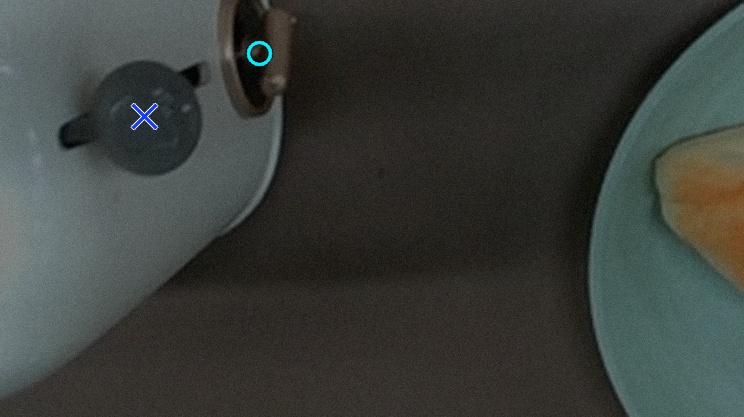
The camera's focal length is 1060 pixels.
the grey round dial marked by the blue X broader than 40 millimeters Nope.
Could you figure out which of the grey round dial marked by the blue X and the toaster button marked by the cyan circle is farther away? The toaster button.
